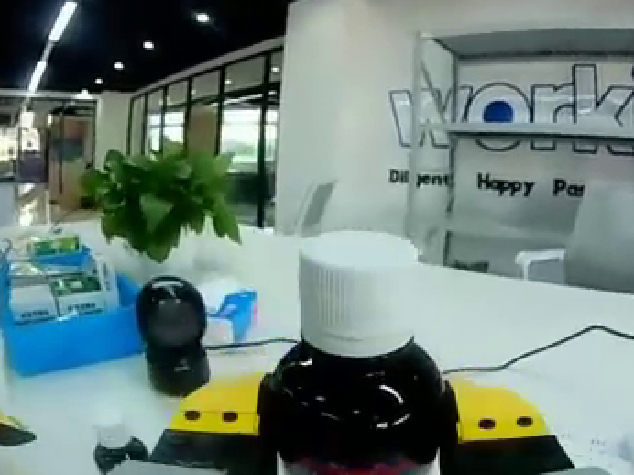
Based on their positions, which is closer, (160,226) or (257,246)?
(160,226)

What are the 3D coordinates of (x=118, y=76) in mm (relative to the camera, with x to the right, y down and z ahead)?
(-3595, -2670, 5762)

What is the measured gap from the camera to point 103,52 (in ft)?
15.991

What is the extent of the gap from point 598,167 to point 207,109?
503.6 cm

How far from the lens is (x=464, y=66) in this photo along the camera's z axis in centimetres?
237.4

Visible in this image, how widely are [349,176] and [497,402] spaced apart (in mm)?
3142

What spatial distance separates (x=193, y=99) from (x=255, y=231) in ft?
16.423

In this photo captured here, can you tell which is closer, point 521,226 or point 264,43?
point 521,226

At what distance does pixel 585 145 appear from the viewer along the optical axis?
1.912m

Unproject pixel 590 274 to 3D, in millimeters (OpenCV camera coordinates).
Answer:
(1103, 182, 1299)

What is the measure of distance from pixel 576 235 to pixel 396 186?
1675mm

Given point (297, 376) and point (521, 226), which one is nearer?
point (297, 376)

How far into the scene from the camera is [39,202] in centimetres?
496.8

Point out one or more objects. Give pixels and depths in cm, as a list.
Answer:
- dark brown medicine bottle [356, 448]: 7.9 cm

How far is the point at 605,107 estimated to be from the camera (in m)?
1.780

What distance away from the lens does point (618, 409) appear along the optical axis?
1.056 ft

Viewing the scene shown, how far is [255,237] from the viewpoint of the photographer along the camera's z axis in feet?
4.445

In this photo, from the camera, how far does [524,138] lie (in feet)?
7.165
